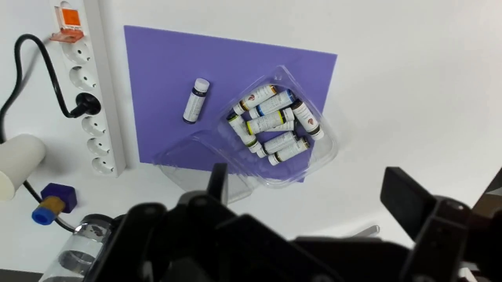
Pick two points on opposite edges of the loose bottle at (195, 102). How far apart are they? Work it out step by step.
True span: about 8.1 cm
Edges: (188, 122), (204, 79)
Span in the image = sqrt((204 - 188)^2 + (122 - 79)^2) = 46 px
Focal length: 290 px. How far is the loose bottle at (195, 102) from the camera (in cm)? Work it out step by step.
Depth = focal length * true span / span in the image = 290 * 8.1 / 46 = 51.1 cm
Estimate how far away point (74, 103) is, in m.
0.507
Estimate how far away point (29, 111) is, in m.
0.528
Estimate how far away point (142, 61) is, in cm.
46.7
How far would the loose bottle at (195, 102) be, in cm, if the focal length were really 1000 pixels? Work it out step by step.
Depth = focal length * true span / span in the image = 1000 * 8.1 / 46 = 176.1 cm
